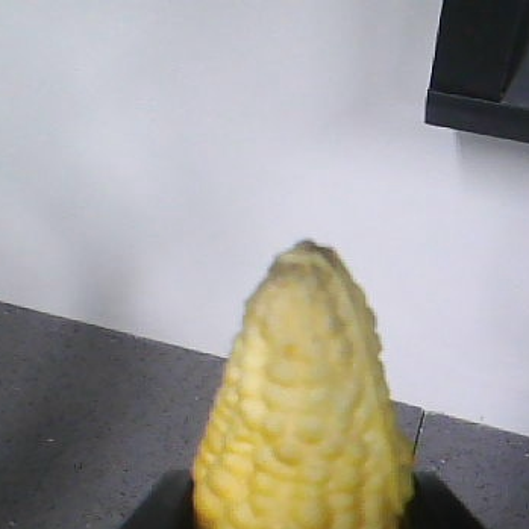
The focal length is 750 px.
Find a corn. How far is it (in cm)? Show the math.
Pixel: (302, 466)
Endpoints: (194, 485), (411, 485)
Size in the image = 411 - 194 = 217 px
Actual size: about 3.0 cm
Depth = focal length * actual size / size in the image = 750 * 3.0 / 217 = 10.4 cm
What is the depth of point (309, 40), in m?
0.45
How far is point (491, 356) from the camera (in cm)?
58.6
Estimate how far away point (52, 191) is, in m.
0.61
